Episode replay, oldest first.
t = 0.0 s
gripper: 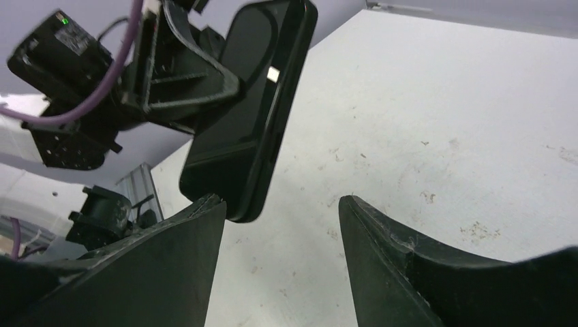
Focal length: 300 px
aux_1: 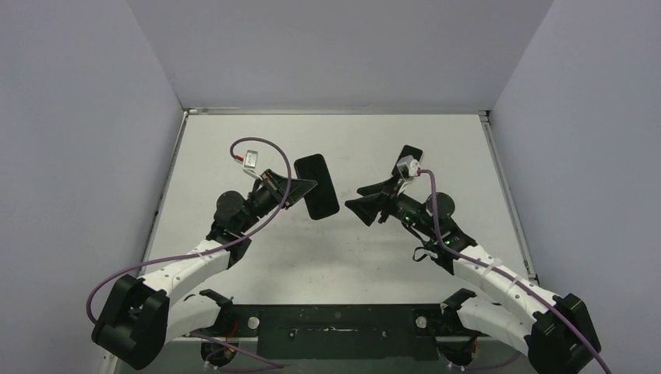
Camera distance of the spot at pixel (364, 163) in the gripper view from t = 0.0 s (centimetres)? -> 46.0 centimeters
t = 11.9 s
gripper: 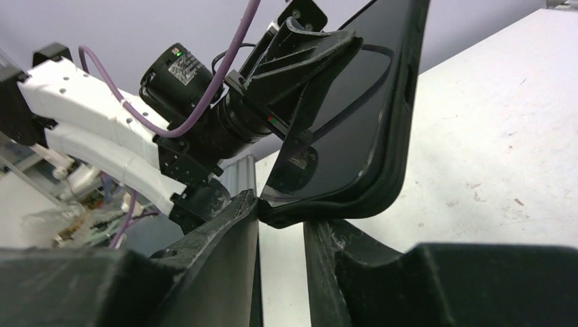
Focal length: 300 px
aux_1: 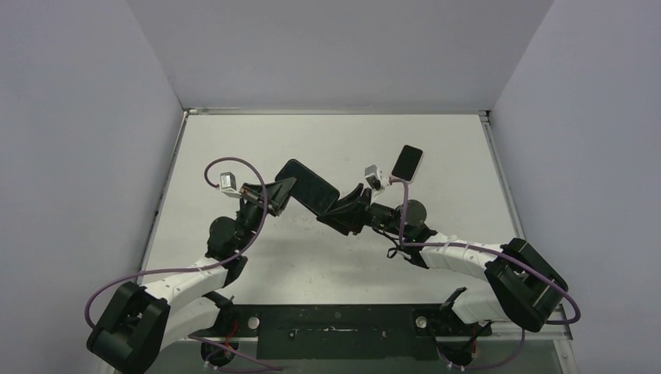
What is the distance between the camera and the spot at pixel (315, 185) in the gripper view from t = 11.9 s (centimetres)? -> 11.3 centimeters
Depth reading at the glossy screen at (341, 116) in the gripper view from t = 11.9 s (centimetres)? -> 13.0 centimeters
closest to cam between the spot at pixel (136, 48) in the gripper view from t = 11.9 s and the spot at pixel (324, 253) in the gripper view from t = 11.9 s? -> The spot at pixel (324, 253) in the gripper view from t = 11.9 s
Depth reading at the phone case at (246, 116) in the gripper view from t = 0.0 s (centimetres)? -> 19.3 centimeters
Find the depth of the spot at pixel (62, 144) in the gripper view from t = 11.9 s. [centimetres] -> 39.8 centimeters
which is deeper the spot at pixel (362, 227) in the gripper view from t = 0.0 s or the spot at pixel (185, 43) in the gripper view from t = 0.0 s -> The spot at pixel (185, 43) in the gripper view from t = 0.0 s
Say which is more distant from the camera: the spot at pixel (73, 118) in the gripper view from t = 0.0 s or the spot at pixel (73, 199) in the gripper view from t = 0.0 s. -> The spot at pixel (73, 199) in the gripper view from t = 0.0 s
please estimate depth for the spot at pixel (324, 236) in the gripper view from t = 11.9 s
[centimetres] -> 9.1 centimeters
